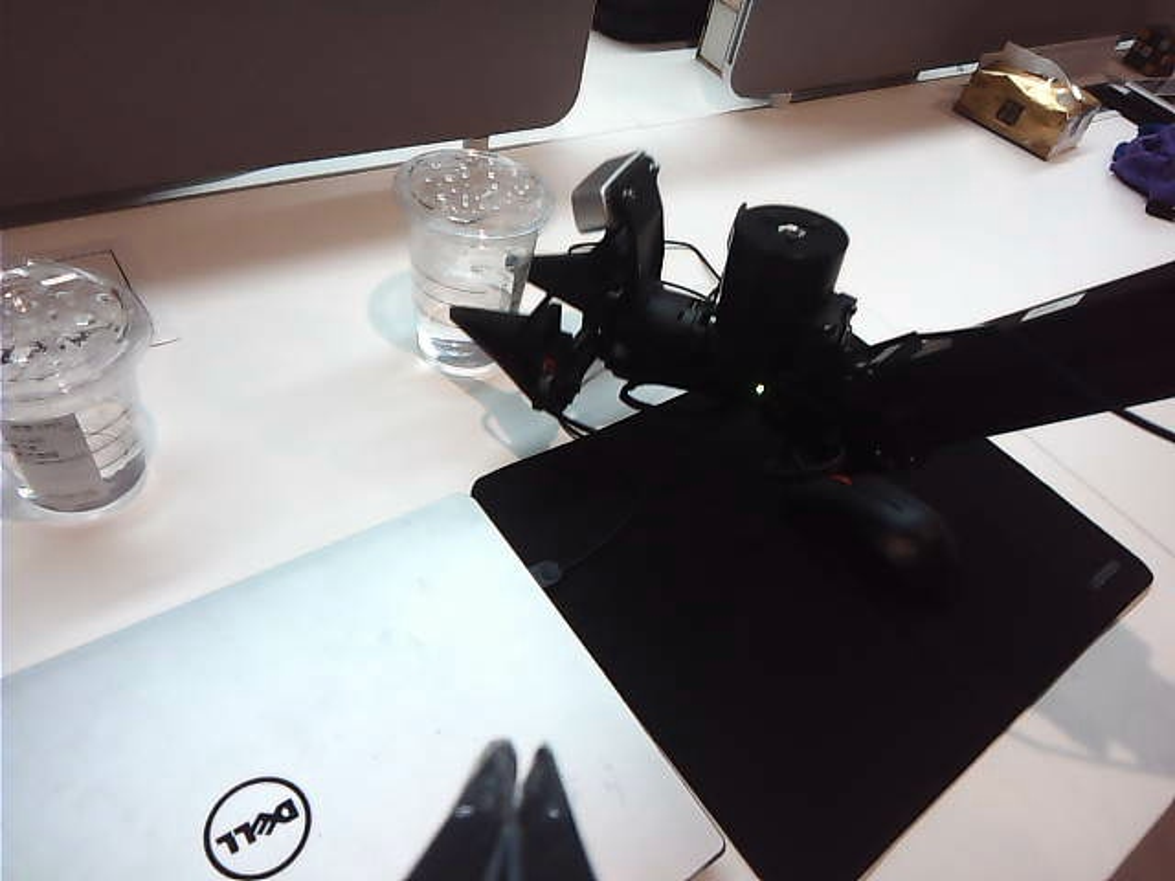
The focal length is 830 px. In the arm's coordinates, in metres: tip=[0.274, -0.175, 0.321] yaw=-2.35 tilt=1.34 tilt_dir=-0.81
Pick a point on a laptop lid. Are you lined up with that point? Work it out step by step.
Laptop lid: at (278, 718)
Spot straight below the gripper: below the image
Offset right in the image ≈ -0.098 m
Offset up in the image ≈ 0.145 m
Image right, in the arm's axes = (cos(yaw), sin(yaw)) = (cos(-2.35), sin(-2.35)) = (-0.703, -0.711)
Image up, in the arm's axes = (-sin(yaw), cos(yaw)) = (0.711, -0.703)
Move = offset right × image right + offset up × image up = -0.098 × (-0.703, -0.711) + 0.145 × (0.711, -0.703) = (0.172, -0.032) m
Target = tip + move = (0.274, -0.175) + (0.172, -0.032) = (0.446, -0.207) m
Length of the move = √(0.172² + (-0.032)²) = 0.175 m
Lined up (within 0.02 m)? 0.175 ≥ 0.02, so no
